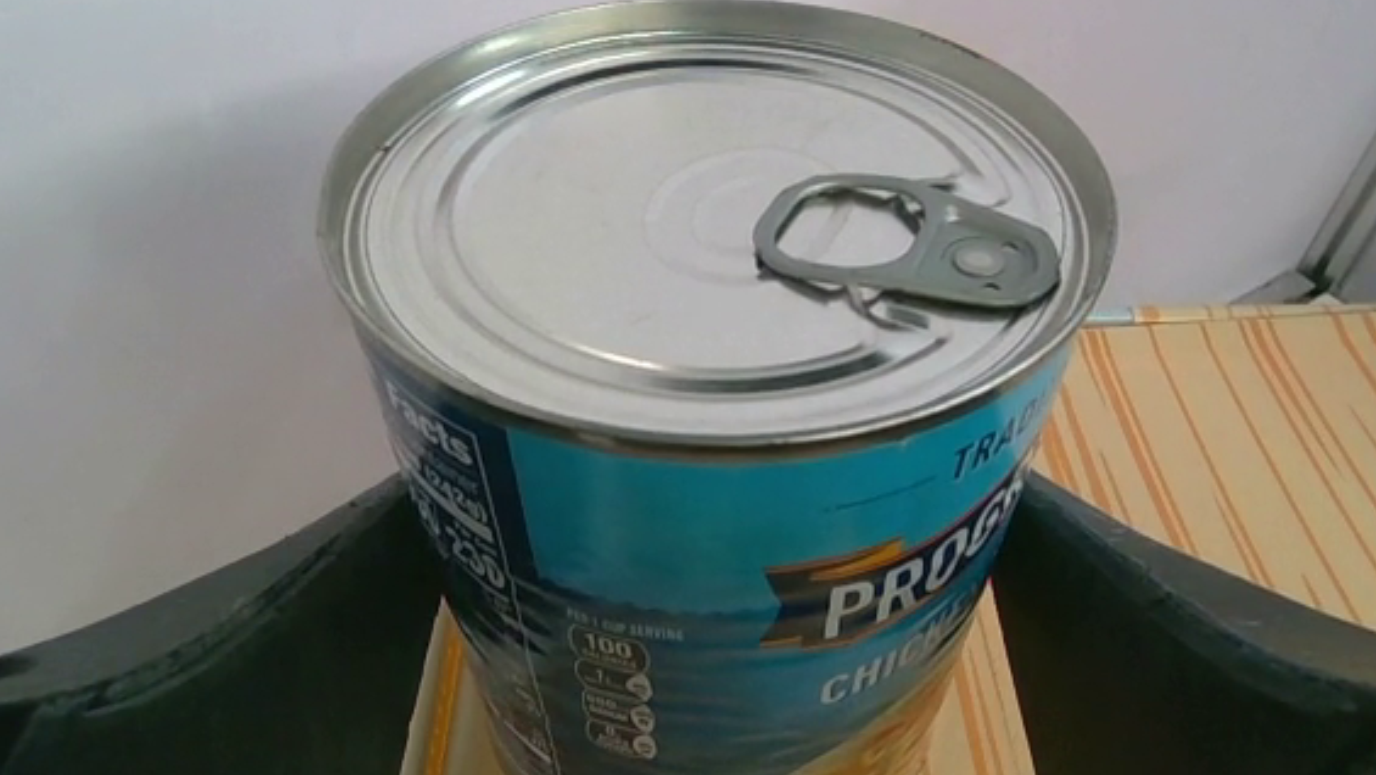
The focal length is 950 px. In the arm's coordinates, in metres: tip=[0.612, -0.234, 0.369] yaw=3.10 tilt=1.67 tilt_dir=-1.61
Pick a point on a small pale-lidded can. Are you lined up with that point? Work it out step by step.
Small pale-lidded can: pixel (717, 286)
Going straight down, the gripper lands at: (713, 490)
Gap right in the picture: about 0.001 m
Gap up in the picture: about -0.023 m, ignoring height (the point only appears above the landing spot because of the viewpoint)
Picture right, in the arm's axes = (cos(yaw), sin(yaw)) = (cos(3.10), sin(3.10)) = (-0.999, 0.042)
Picture up, in the arm's axes = (-sin(yaw), cos(yaw)) = (-0.042, -0.999)
Move = gap right * picture right + gap up * picture up = 0.001 * (-0.999, 0.042) + (-0.023) * (-0.042, -0.999) = (0.000, 0.023) m
New position = tip + move = (0.612, -0.234) + (0.000, 0.023) = (0.612, -0.211) m
Length of the move = sqrt(0.000^2 + 0.023^2) = 0.023 m
Lined up (within 0.02 m)? 0.023 >= 0.02, so no
